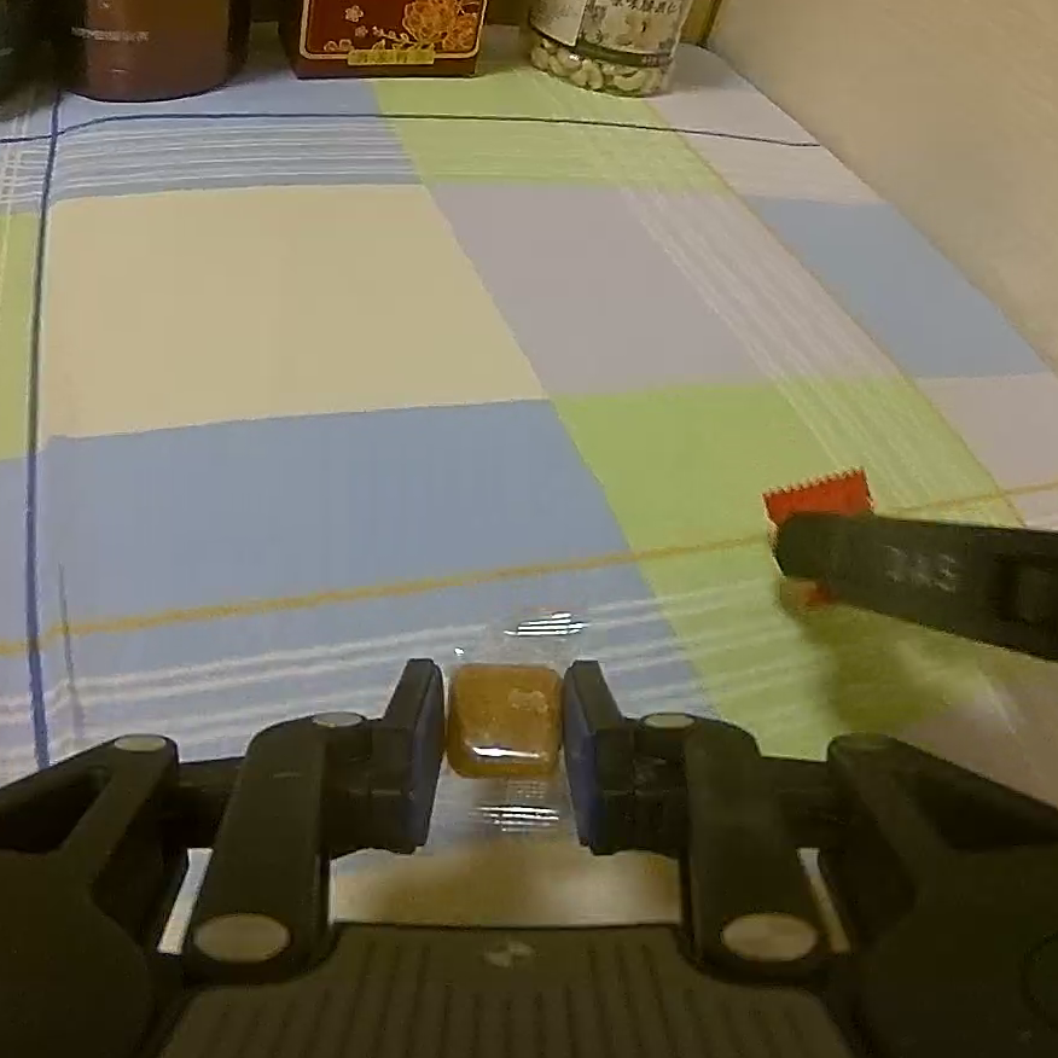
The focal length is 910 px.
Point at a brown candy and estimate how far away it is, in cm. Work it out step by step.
Location: (504, 721)
Edges: (503, 664), (503, 779)
Apparent span = 779 − 664 = 115 px
True span ≈ 1.8 cm
Depth = focal length × true span / apparent span = 910 × 1.8 / 115 = 14.2 cm
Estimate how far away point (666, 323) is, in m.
0.362
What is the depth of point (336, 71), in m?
0.461
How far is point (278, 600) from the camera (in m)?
0.237
